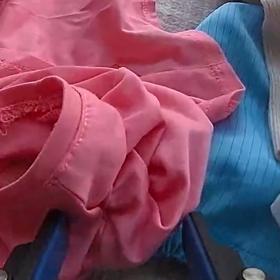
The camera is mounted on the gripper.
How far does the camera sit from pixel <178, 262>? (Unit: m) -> Around 0.154 m.
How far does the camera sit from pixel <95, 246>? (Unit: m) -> Around 0.119 m.
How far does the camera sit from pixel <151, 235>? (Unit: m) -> Around 0.117 m.
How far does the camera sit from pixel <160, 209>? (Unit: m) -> Around 0.119 m.
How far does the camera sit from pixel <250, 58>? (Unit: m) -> Around 0.191 m.
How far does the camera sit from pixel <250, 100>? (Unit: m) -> Around 0.183 m.
